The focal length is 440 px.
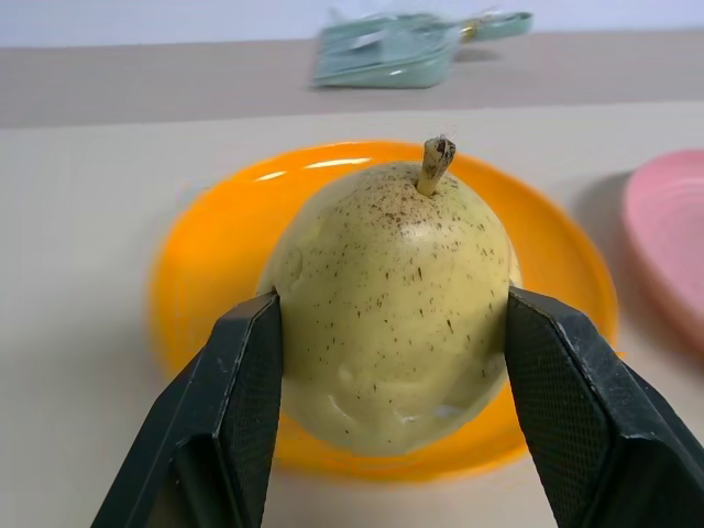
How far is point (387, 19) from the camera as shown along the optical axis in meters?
0.456

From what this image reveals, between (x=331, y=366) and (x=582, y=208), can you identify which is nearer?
(x=331, y=366)

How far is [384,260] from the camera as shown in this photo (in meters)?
0.086

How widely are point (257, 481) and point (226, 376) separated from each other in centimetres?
2.1

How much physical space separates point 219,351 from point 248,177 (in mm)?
187

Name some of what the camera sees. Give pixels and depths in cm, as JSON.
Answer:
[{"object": "pear", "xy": [392, 303], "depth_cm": 8.6}, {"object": "yellow-orange plate", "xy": [209, 253], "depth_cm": 20.7}]

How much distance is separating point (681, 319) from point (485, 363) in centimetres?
14.3

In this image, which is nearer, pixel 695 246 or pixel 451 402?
pixel 451 402

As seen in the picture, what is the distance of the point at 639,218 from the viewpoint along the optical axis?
245mm

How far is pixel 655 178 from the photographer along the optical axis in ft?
0.856

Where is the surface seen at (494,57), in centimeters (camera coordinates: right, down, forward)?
(15.1, -22.1, 45.6)

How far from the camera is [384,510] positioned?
0.125 metres

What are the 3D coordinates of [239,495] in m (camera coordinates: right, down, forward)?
(-0.017, 0.035, 0.065)

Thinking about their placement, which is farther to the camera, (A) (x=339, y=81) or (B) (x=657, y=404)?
(A) (x=339, y=81)

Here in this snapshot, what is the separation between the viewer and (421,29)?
419 mm

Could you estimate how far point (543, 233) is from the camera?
223mm

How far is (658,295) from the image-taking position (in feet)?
0.639

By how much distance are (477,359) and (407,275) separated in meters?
0.026
